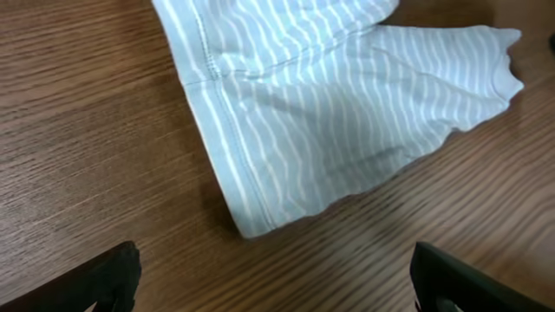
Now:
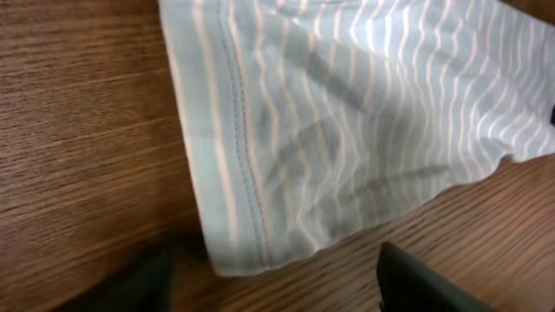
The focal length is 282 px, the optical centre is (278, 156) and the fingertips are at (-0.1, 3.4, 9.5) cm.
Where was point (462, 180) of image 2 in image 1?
[416, 154]
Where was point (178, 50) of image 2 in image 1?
[197, 112]
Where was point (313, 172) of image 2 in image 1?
[290, 165]
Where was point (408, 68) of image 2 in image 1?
[345, 87]
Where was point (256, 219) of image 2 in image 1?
[259, 198]
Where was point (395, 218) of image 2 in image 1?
[366, 190]
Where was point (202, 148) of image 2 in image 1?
[220, 161]
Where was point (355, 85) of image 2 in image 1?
[307, 106]
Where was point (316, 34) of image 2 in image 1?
[274, 84]
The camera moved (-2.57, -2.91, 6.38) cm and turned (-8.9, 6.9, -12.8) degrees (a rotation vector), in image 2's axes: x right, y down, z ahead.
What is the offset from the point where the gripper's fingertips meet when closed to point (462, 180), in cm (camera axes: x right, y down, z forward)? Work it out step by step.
In image 1: (416, 154)
Lens distortion: small
With the camera's turn undone = (416, 154) rotated by (8.9, -6.9, 12.8) degrees = (379, 137)
Disparity in x = 379 - 462 = -83 px
Pixels from centre = 379 - 278 = 101 px
Depth = (focal length * move right - pixels from centre * move ahead) / disparity = (282 * (-2.57) - 101 * 6.38) / (-83) = (-724.74 - 644.38) / (-83) = -1369.12 / (-83) = 16.5 cm
Right of the camera = (x - centre x) * depth / focal length = (462 - 278) * 16.5 / 282 = 10.8 cm
Down from the camera = (y - centre y) * depth / focal length = (180 - 156) * 16.5 / 282 = 1.4 cm
Offset = (right, down, depth) - fingertips = (10.8, 1.4, 16.5) - (-0.1, 3.4, 9.5) = (10.9, -2.0, 7.0) cm
Would closing now pinch that exact spot? no
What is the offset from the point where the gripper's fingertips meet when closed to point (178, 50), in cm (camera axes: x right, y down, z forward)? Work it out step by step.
In image 1: (197, 112)
Lens distortion: small, but the parallax is too slight for a reliable depth
Estimated depth ~ 9.1 cm
Right of the camera = (x - centre x) * depth / focal length = (178 - 278) * 9.1 / 282 = -3.2 cm
Down from the camera = (y - centre y) * depth / focal length = (50 - 156) * 9.1 / 282 = -3.4 cm
Offset = (right, down, depth) - fingertips = (-3.2, -3.4, 9.1) - (-0.1, 3.4, 9.5) = (-3.1, -6.8, -0.4) cm
Would closing now pinch that exact spot? no
